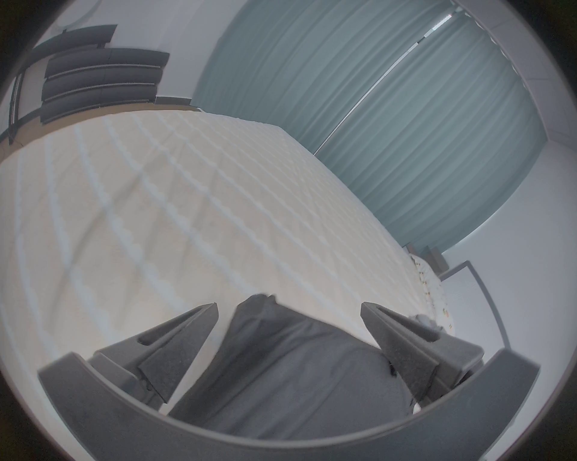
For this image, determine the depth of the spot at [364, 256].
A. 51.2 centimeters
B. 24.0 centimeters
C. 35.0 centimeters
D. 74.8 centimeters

A

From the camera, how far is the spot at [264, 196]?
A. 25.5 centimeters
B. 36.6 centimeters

B

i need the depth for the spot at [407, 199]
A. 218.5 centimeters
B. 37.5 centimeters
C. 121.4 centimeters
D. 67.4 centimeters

C

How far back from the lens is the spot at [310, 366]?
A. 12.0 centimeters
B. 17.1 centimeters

B

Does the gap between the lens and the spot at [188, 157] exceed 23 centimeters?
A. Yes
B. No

A

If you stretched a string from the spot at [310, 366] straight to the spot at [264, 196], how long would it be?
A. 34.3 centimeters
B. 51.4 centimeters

A

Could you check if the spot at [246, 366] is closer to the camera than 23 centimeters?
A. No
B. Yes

B

